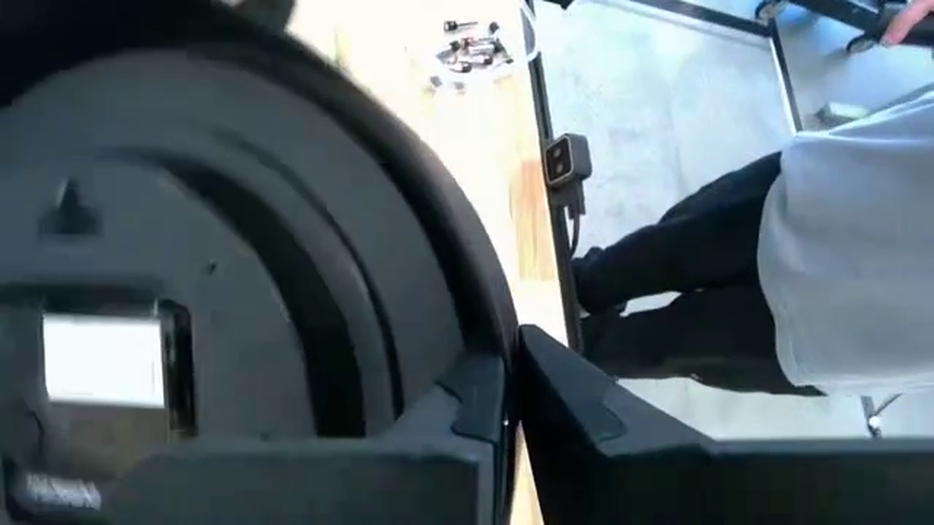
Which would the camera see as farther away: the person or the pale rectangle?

I'd go with the person.

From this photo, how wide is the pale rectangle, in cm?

Roughly 2.1 cm.

